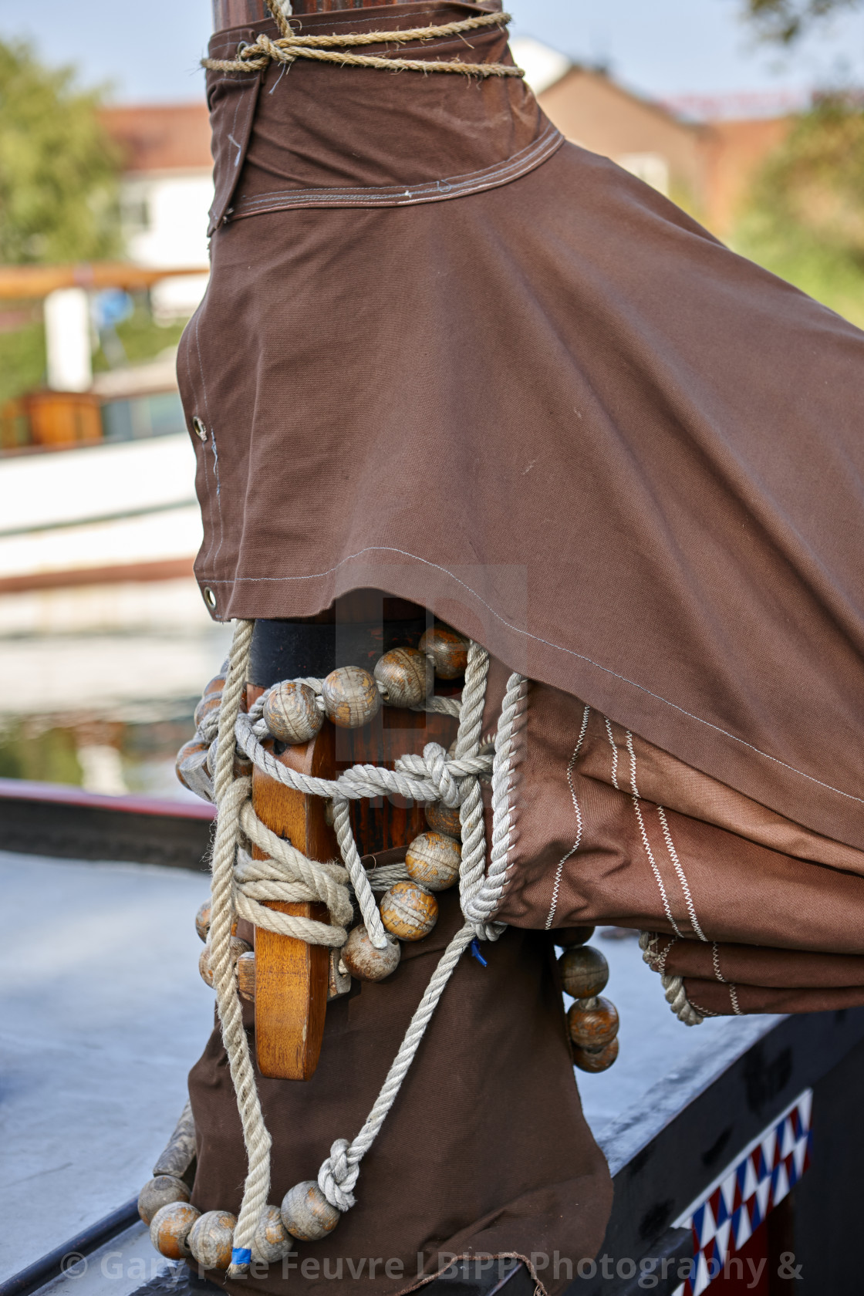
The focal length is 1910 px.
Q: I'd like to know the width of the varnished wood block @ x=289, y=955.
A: about 0.2ft
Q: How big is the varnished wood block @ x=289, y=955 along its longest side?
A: about 0.9ft
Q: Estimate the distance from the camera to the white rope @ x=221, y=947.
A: about 5.1ft
